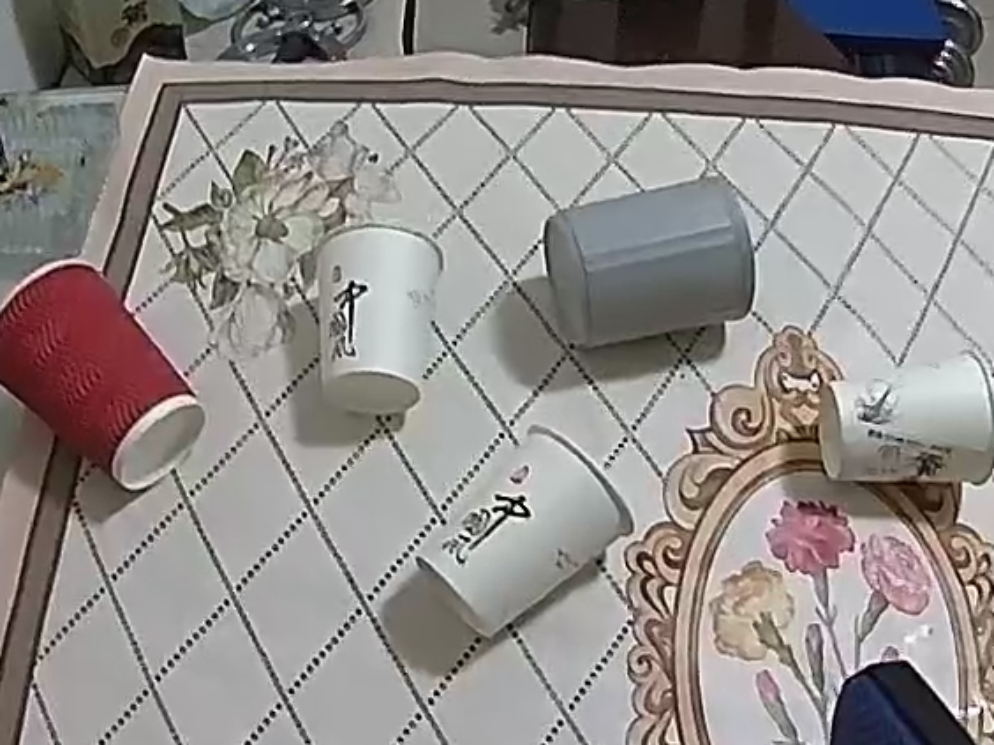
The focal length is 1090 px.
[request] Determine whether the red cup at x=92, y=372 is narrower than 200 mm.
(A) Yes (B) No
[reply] A
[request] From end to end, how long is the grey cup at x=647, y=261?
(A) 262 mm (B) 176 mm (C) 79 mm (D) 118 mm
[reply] D
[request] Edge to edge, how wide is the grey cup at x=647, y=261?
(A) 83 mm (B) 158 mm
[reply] A
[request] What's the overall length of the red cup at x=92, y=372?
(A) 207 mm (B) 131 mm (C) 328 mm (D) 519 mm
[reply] B
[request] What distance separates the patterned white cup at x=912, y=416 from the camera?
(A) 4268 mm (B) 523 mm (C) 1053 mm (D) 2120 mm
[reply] B
